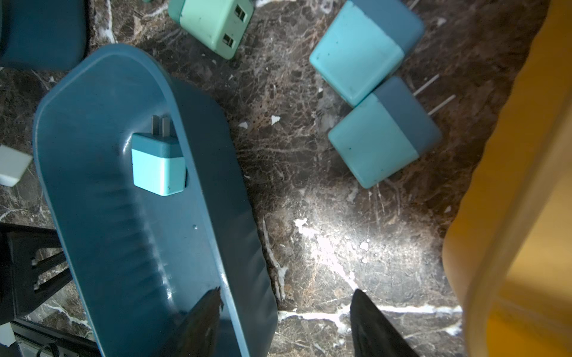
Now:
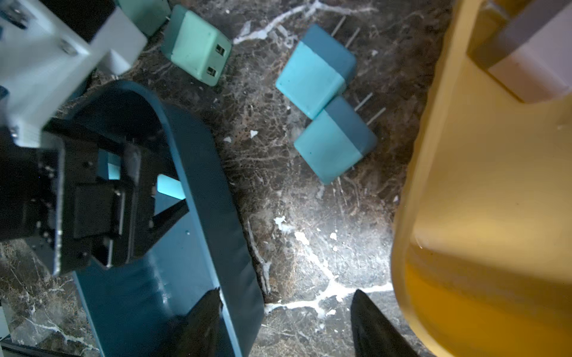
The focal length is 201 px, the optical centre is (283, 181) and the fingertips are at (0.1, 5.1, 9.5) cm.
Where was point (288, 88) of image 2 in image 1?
[327, 64]
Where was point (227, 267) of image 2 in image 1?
[240, 269]
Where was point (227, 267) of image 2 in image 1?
[240, 270]
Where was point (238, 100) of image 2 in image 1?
[258, 78]
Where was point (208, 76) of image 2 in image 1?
[224, 47]
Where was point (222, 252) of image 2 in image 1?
[235, 252]
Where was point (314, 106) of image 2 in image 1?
[360, 88]
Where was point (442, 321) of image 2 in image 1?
out of view
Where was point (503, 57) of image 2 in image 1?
out of view
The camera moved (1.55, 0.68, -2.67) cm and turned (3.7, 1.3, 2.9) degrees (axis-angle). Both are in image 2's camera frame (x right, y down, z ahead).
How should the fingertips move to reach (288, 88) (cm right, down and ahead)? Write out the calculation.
In image 1: (327, 64)
Lens distortion: small
Corrected for the turn = (327, 64) rotated by (-3.7, -1.3, -2.9) degrees = (315, 79)
Shift in x = 315 − 288 = 27 px
Pixels from centre = 315 − 283 = 32 px
Depth = (focal length × move right − pixels from centre × move ahead) / shift = (201 × 1.55 − 32 × (-2.67)) / 27 = (311.55 − (-85.44)) / 27 = 396.99 / 27 = 14.7 cm
Right of the camera ≈ 0.4 cm
Down from the camera ≈ -6.3 cm
From the fingertips = (right, down, depth) − fingertips = (0.4, -6.3, 14.7) − (0.1, 5.1, 9.5) = (0.3, -11.4, 5.2) cm
Between the fingers? no
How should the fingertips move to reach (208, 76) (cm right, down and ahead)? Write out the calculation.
In image 1: (224, 47)
Lens distortion: small
Corrected for the turn = (224, 47) rotated by (-3.7, -1.3, -2.9) degrees = (215, 67)
Shift in y = 67 − 76 = -9 px, too small to triangulate
Depth ≈ 17.8 cm
Right of the camera ≈ -6.6 cm
Down from the camera ≈ -8.7 cm
From the fingertips = (right, down, depth) − fingertips = (-6.6, -8.7, 17.8) − (0.1, 5.1, 9.5) = (-6.7, -13.8, 8.3) cm
Between the fingers? no
